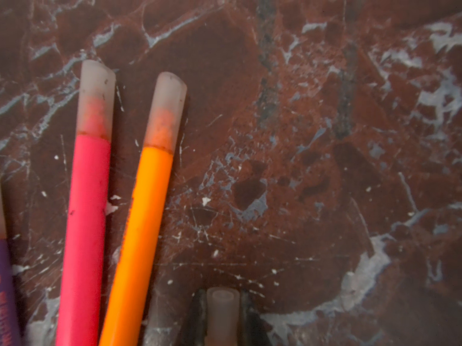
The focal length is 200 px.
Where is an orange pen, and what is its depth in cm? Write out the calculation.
Pixel: (119, 336)
Endpoints: (128, 215), (160, 221)
Size in the image = sqrt((160 - 128)**2 + (221 - 215)**2) = 33 px
Physical size ~ 1.4 cm
Distance from the camera = focal length * physical size / size in the image = 200 * 1.4 / 33 = 8.5 cm
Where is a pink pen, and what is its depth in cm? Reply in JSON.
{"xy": [77, 328], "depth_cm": 8.6}
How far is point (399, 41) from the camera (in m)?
0.114
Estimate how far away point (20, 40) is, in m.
0.116
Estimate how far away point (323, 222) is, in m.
0.103
